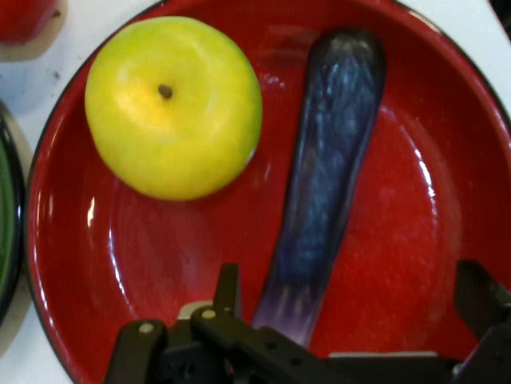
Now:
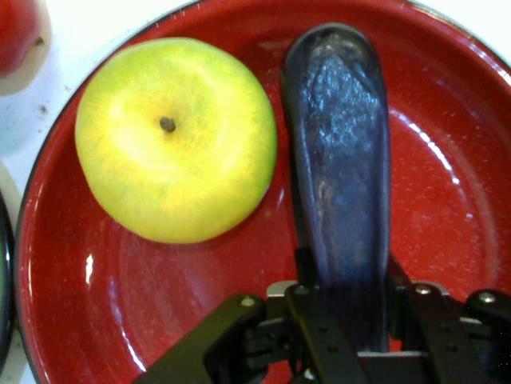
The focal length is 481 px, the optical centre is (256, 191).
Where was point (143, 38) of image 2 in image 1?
[149, 15]
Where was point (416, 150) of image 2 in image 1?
[390, 131]
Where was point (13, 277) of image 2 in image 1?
[22, 225]
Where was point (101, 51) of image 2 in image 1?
[111, 26]
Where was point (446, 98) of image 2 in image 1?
[419, 86]
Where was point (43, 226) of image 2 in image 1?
[52, 178]
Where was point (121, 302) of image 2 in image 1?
[118, 254]
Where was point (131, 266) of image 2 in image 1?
[128, 221]
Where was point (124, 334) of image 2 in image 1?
[119, 280]
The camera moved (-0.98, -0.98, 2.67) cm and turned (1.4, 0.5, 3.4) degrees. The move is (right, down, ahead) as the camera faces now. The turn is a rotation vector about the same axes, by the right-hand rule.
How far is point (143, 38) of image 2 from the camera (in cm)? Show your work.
Match in image 1: (149, 15)
Lens distortion: small
Corrected for the turn = (149, 15) rotated by (-1.4, -0.5, -3.4) degrees = (136, 35)
Shift in x = 136 - 143 = -7 px, too small to triangulate
Depth: about 20.9 cm
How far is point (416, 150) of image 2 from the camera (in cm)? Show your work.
Match in image 1: (390, 131)
Lens distortion: small
Corrected for the turn = (390, 131) rotated by (-1.4, -0.5, -3.4) degrees = (382, 135)
Shift in x = 382 - 416 = -34 px
Pixels from centre = 382 - 256 = 126 px
Depth = (focal length * move right - pixels from centre * move ahead) / shift = (481 * (-0.98) - 126 * 2.67) / (-34) = (-471.38 - 336.42) / (-34) = -807.8 / (-34) = 23.8 cm
